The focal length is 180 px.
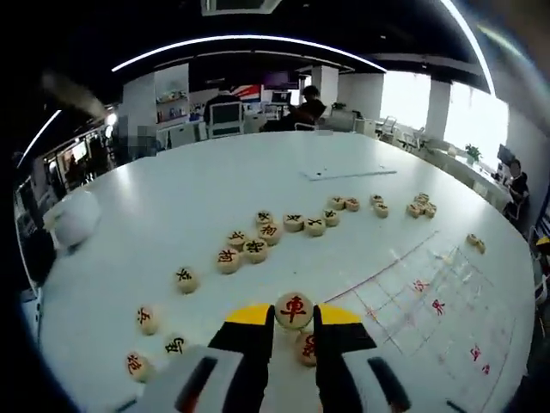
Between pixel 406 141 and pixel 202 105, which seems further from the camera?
pixel 202 105

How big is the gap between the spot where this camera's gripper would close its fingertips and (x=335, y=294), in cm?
5.9

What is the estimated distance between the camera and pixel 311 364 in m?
0.10

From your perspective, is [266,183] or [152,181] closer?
[266,183]

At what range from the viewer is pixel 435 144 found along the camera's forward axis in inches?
114.48

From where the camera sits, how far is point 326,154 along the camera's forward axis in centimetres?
51.6

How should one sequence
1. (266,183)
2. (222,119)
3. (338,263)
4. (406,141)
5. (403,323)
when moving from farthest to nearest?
(406,141) → (222,119) → (266,183) → (338,263) → (403,323)

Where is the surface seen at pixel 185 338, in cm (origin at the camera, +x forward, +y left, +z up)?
(11.1, 8.7, -9.7)

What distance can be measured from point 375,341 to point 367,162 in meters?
0.50

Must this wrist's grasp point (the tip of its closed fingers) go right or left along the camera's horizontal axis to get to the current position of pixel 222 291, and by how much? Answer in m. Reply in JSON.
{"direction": "left", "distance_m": 0.060}

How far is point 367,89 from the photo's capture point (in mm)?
4063

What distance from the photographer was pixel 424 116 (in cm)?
295.6

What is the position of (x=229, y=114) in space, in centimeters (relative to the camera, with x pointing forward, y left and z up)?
(201.3, 79.4, 146.3)

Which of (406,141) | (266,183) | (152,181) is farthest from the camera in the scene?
(406,141)

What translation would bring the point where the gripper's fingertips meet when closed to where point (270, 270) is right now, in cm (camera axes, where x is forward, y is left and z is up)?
(5.4, 1.6, 0.3)

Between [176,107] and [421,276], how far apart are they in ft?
12.79

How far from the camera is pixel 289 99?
251.7 centimetres

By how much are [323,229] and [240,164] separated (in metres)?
0.30

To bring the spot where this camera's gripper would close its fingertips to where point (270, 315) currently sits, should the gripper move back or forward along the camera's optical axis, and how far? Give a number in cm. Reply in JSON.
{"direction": "back", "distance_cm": 2.6}

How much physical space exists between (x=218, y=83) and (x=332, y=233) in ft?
19.61

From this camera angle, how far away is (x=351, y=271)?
0.18 meters

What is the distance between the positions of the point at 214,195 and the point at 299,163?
0.745 feet

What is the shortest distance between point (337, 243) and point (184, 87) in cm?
395.9

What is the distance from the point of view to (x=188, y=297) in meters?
0.14

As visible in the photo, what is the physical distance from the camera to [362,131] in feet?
10.51

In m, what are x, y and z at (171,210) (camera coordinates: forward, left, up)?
(0.259, 0.197, 0.022)

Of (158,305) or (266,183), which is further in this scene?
(266,183)
